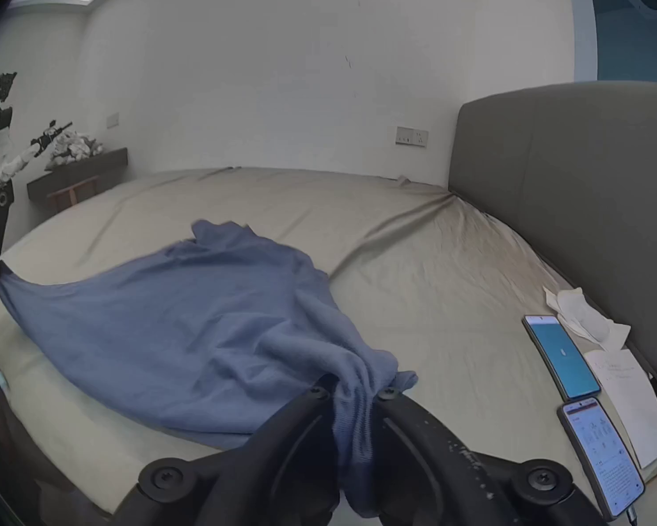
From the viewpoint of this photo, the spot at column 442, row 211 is 31 in away.
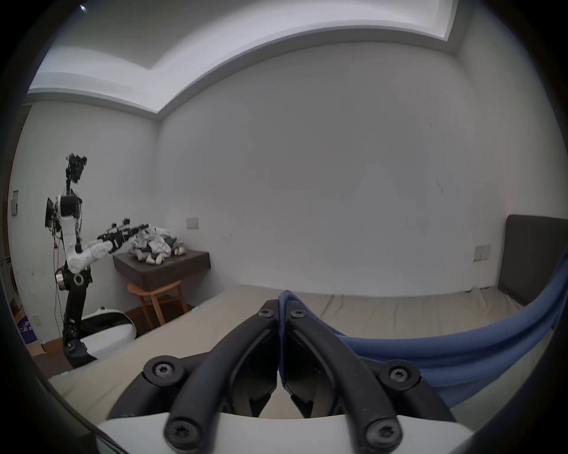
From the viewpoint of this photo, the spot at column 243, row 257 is 45 in away.
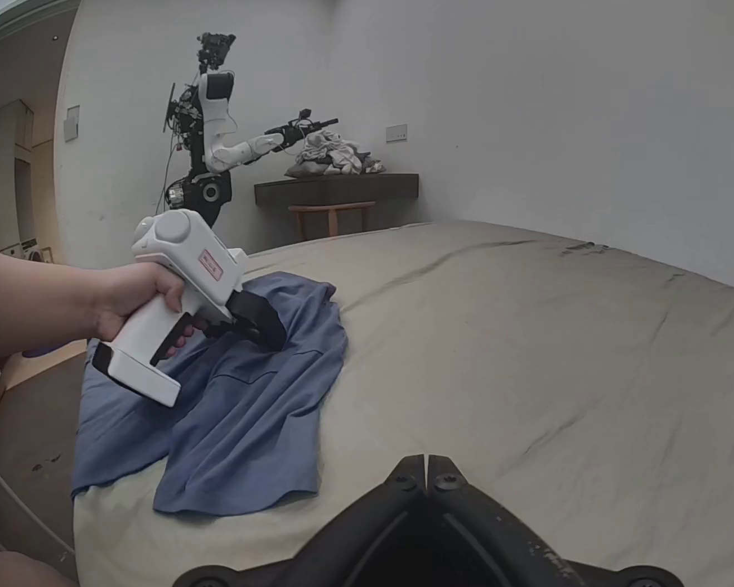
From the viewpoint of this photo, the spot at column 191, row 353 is 15 in away.
